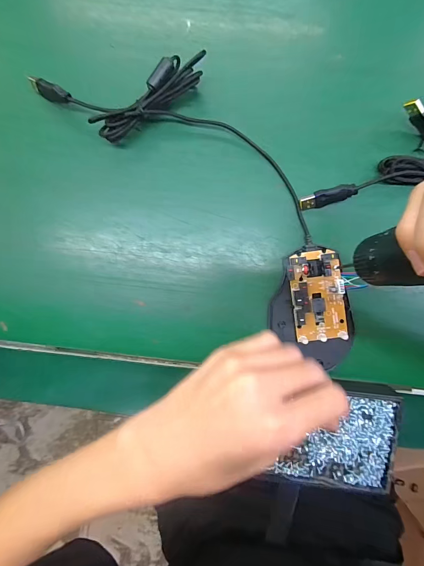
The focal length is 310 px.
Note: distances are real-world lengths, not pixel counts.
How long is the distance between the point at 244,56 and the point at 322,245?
187mm

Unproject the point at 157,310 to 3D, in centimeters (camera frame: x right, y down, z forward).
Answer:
(-5.1, 2.6, 29.0)

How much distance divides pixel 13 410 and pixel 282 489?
999mm

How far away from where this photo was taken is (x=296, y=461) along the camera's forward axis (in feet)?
0.92

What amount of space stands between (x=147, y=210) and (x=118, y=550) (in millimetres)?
1245

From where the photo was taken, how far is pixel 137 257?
289 millimetres

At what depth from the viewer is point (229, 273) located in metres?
0.29

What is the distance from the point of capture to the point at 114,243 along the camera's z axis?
29.0cm

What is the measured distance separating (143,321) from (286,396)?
0.525 ft

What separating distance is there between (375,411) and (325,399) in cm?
13.0

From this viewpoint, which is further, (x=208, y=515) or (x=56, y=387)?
(x=208, y=515)

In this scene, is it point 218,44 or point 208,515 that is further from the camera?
point 208,515

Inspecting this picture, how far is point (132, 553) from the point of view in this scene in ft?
3.49

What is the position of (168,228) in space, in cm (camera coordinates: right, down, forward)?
(-4.0, -5.1, 28.9)

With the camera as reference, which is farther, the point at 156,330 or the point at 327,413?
the point at 156,330

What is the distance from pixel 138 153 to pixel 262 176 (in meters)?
0.12

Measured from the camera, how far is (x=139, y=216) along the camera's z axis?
0.947 feet

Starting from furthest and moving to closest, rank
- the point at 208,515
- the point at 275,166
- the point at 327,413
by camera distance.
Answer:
the point at 208,515 → the point at 275,166 → the point at 327,413

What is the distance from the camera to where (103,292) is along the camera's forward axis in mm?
291

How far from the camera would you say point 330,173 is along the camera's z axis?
0.27m

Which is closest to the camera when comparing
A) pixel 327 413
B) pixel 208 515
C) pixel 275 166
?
pixel 327 413

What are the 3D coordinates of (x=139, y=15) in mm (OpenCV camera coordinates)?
(-66, -245, 284)

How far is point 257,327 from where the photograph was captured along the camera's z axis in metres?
0.28
